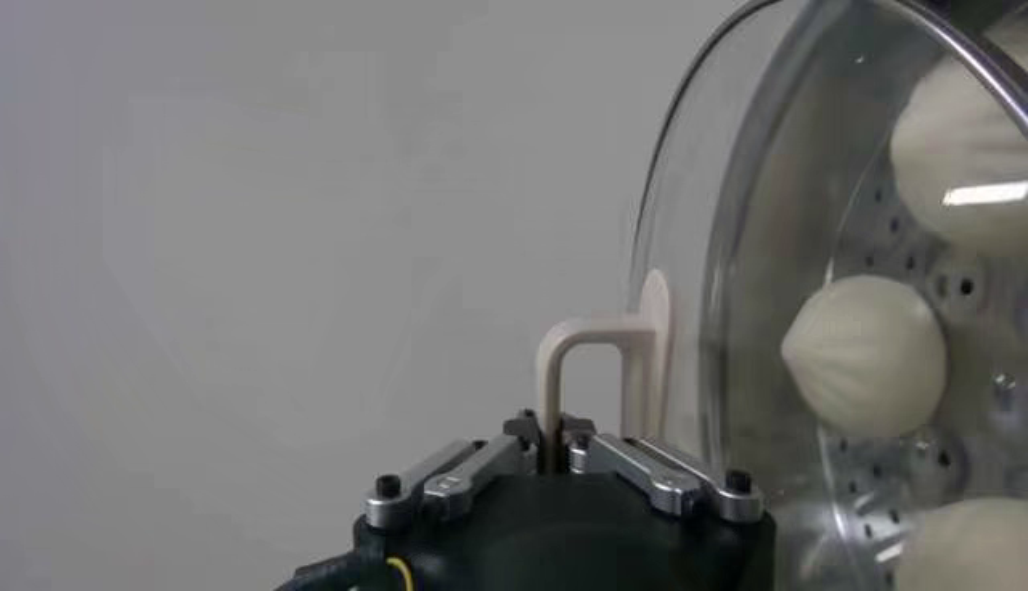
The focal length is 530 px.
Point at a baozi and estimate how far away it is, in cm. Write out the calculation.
Position in the image: (868, 352)
Edges: (829, 281), (908, 431)
Span in the image = √((908 − 829)² + (431 − 281)²) = 170 px
True span ≈ 7.4 cm
Depth = focal length × true span / span in the image = 530 × 7.4 / 170 = 23.1 cm
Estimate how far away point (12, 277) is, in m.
0.57
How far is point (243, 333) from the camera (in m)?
0.56
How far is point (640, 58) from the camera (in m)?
0.52
